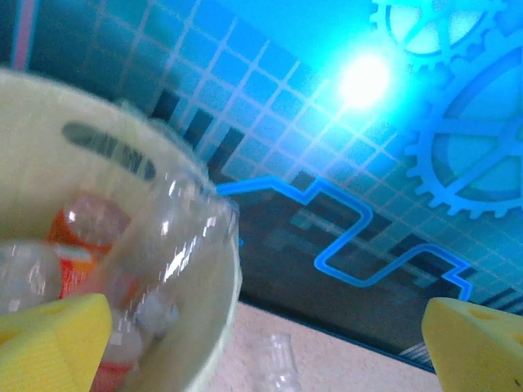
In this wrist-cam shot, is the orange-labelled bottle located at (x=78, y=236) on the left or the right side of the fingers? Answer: left
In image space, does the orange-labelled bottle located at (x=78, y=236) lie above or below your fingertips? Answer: above
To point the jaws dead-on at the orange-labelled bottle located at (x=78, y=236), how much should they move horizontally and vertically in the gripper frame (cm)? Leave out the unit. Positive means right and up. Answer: -16.8, -8.8
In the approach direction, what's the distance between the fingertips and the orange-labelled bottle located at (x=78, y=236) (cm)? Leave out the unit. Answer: 16.4
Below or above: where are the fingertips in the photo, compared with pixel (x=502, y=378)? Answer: above
